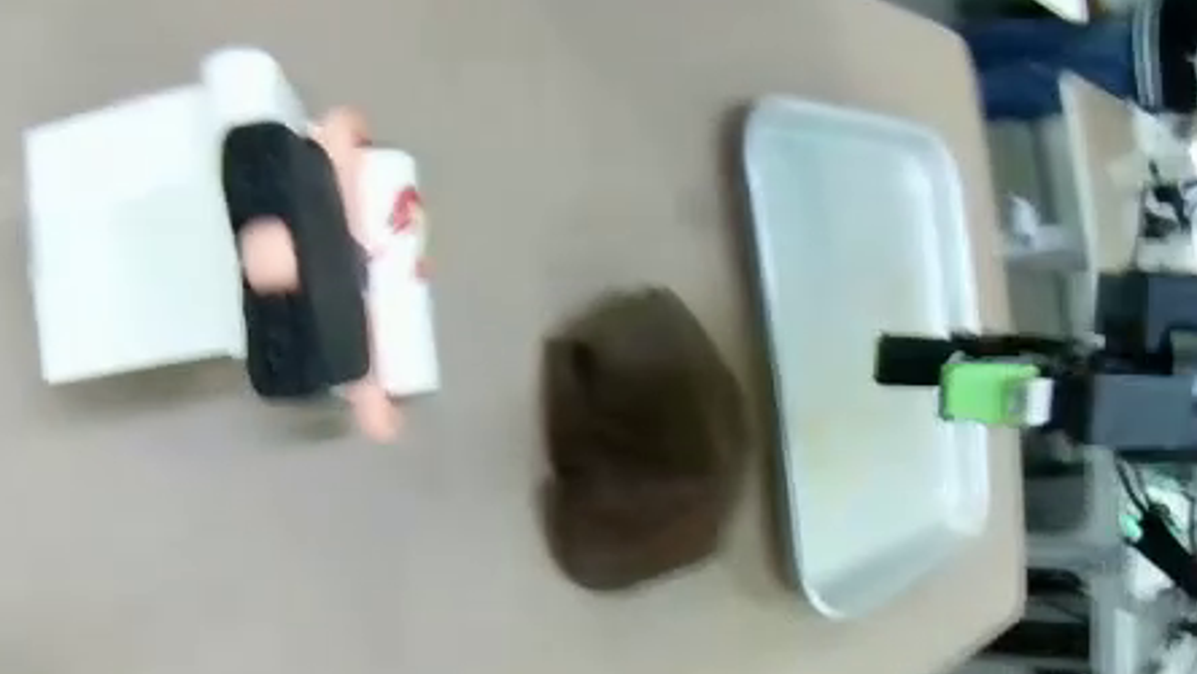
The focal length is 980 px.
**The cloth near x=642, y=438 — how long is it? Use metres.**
Around 0.165 metres long.

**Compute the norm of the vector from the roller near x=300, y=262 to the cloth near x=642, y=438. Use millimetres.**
~284 millimetres

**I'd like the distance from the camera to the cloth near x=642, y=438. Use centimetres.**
Depth: 51.1 centimetres.

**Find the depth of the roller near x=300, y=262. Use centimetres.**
26.1 centimetres from the camera.

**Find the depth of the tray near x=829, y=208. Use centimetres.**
Looks like 68.4 centimetres.

